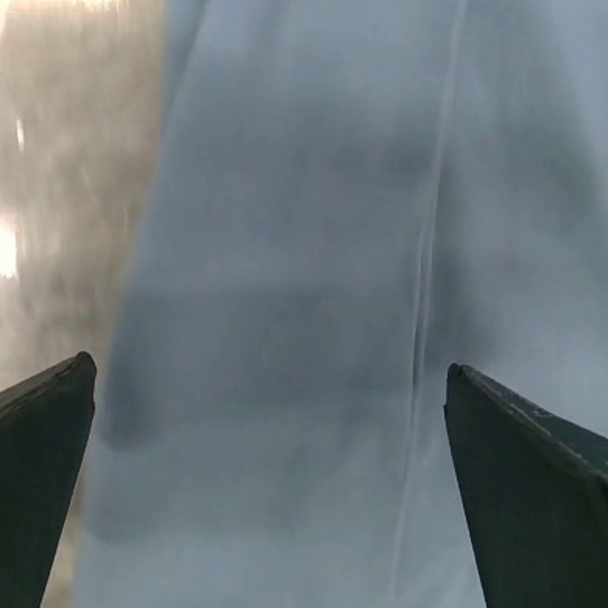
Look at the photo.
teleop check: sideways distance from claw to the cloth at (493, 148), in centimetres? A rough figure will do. right: 7 centimetres
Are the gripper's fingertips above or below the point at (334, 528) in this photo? above
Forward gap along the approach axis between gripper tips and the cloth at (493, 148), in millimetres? approximately 71 millimetres
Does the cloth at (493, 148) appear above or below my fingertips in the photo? above
